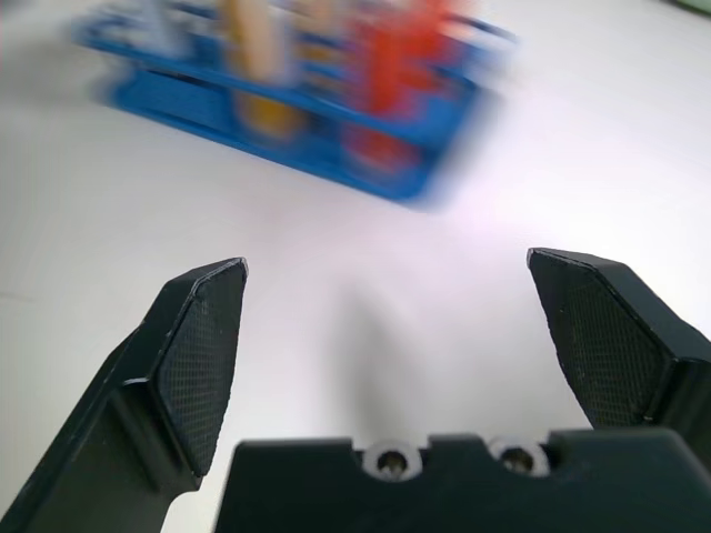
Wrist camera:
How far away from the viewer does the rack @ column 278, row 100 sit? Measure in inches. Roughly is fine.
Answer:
About 9in
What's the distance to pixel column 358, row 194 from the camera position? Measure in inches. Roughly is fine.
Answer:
About 9in
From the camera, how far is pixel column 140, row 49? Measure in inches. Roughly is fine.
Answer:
About 10in
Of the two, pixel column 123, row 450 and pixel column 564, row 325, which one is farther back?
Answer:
Pixel column 564, row 325
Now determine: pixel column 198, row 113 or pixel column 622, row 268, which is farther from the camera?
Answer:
Pixel column 198, row 113
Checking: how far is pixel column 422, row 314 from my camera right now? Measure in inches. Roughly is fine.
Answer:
About 7in
